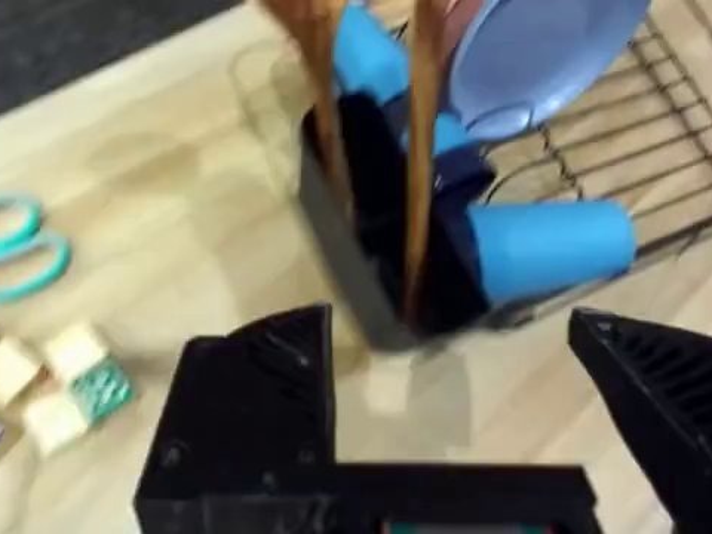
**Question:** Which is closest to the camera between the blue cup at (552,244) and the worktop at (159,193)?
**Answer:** The blue cup, I think.

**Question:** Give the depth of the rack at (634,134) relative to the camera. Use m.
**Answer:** Its depth is about 0.529 m.

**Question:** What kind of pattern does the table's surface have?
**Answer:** Pale wood grain

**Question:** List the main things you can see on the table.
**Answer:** Dish rack, plate, blue cups, wooden utensils, scissors, small blocks

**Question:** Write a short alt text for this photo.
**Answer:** A robot gripper reaches over a wooden table toward a dish rack filled with kitchenware.

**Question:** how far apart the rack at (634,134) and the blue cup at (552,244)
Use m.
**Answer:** It comes to 0.254 m.

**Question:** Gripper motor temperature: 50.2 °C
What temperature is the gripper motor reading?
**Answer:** The gripper motor is reading 50.2 °C.

